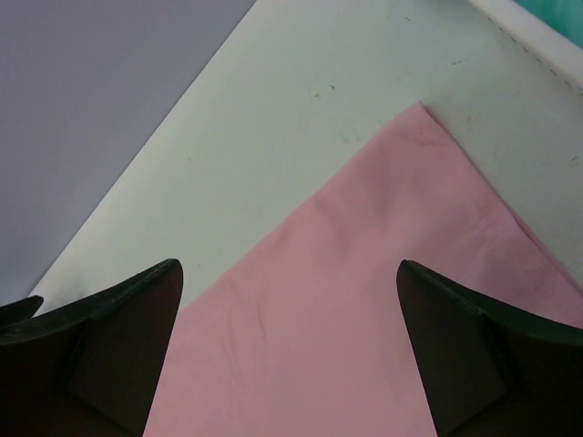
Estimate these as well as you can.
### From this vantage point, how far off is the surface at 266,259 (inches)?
13.0 inches

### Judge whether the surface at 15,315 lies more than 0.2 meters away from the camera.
yes

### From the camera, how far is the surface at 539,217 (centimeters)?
21.1 centimeters

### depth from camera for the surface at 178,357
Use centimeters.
37.8 centimeters

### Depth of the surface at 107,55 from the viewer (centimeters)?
38.4 centimeters

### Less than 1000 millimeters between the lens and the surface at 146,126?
yes

